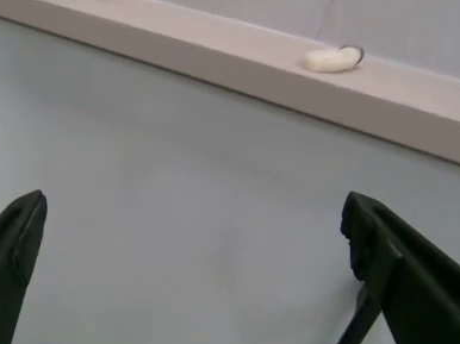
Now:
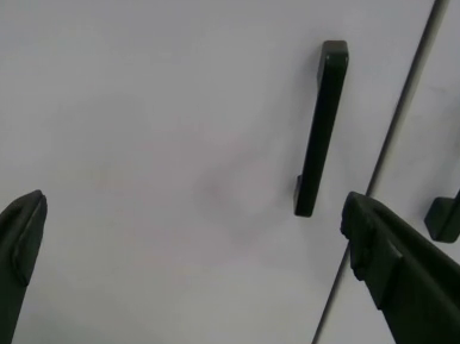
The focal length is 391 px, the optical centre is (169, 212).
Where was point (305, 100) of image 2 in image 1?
[344, 307]
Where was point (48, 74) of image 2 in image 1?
[134, 204]
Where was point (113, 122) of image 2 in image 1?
[174, 258]
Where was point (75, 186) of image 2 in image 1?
[119, 291]
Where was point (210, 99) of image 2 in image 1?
[263, 275]
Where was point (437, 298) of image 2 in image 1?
on the gripper
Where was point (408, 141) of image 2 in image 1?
out of view
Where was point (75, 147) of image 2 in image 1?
[133, 263]
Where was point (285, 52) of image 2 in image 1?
[338, 267]
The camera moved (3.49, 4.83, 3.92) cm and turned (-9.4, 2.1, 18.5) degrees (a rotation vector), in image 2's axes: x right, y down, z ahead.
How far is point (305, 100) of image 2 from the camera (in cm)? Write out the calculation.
In image 1: (344, 307)
Lens distortion: small
Without the rotation = (344, 307) rotated by (9.4, -2.1, -18.5) degrees = (335, 185)
Parallax in y = 185 - 100 = 85 px
Pixels from centre = 185 - 212 = -27 px
Depth = (focal length × move down - pixels from centre × move ahead) / parallax = (391 × 4.83 - (-27) × 3.92) / 85 = (1888.53 - (-105.84)) / 85 = 1994.37 / 85 = 23.5 cm
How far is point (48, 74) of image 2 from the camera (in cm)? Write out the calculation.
In image 1: (134, 204)
Lens distortion: small
Without the rotation = (134, 204) rotated by (9.4, -2.1, -18.5) degrees = (108, 154)
Parallax in y = 154 - 74 = 80 px
Pixels from centre = 154 - 212 = -58 px
Depth = (focal length × move down - pixels from centre × move ahead) / parallax = (391 × 4.83 - (-58) × 3.92) / 80 = (1888.53 - (-227.36)) / 80 = 2115.89 / 80 = 26.4 cm
